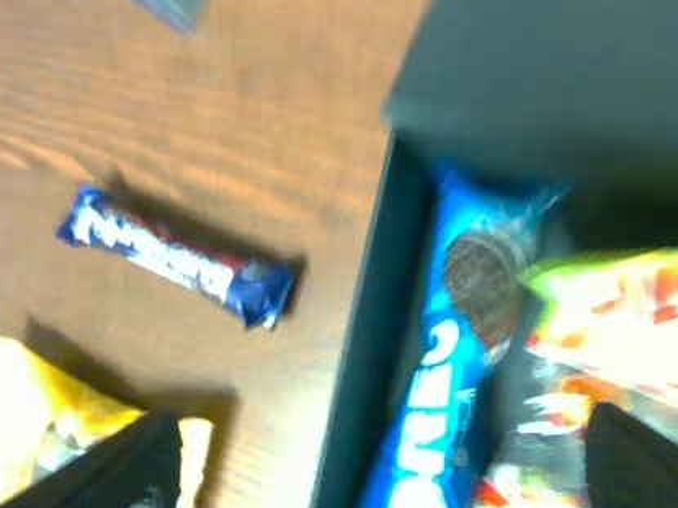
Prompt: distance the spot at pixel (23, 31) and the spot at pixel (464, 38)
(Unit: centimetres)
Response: 33.4 cm

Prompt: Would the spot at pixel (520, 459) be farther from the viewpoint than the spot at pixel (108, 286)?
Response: nope

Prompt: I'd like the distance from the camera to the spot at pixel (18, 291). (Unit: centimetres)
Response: 36.1 cm

